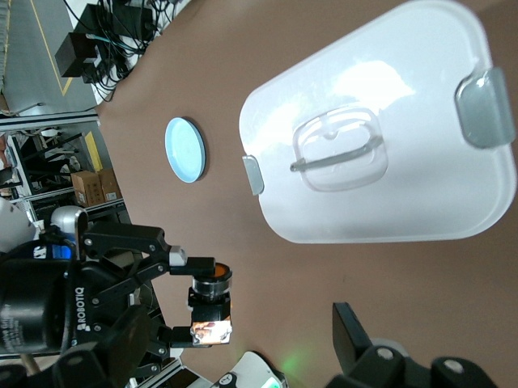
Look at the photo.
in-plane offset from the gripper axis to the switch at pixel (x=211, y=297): Left by 1.4 inches; down by 2.1 inches
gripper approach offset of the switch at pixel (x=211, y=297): 5.0 inches
